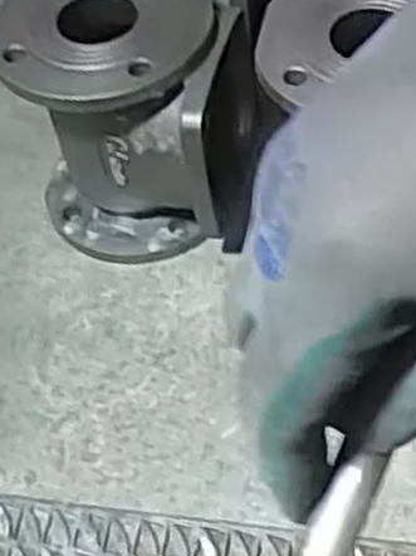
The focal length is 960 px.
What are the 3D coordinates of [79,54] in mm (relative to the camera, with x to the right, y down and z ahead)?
(-94, -165, 743)

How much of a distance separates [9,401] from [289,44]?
36.2 centimetres

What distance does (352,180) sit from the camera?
21.3cm

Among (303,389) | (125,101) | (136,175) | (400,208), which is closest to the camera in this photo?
(400,208)

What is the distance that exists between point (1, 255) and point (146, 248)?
0.135 m

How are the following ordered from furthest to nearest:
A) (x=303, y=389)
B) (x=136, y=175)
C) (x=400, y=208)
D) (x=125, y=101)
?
(x=136, y=175) → (x=125, y=101) → (x=303, y=389) → (x=400, y=208)

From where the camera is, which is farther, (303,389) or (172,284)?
(172,284)

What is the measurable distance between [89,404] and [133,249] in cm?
14.8

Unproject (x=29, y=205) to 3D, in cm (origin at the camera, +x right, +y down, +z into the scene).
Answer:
(-16.4, -6.6, 92.0)

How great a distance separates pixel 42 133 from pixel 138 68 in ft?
0.867

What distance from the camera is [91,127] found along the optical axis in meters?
0.780

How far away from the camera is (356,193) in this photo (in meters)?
0.211

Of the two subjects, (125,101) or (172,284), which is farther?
(172,284)

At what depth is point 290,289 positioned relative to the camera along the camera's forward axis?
22.2 cm

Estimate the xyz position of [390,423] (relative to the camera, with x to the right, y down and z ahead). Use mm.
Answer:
(48, 38, 250)

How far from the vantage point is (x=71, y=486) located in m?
0.751

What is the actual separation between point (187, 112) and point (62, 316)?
0.223 m

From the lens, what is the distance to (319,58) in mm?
708

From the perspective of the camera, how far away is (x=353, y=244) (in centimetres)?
20.8

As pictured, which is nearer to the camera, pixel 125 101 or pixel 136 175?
pixel 125 101

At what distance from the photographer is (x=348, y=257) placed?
209 mm

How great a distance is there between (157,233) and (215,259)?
0.056 m

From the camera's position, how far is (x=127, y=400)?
0.788 m
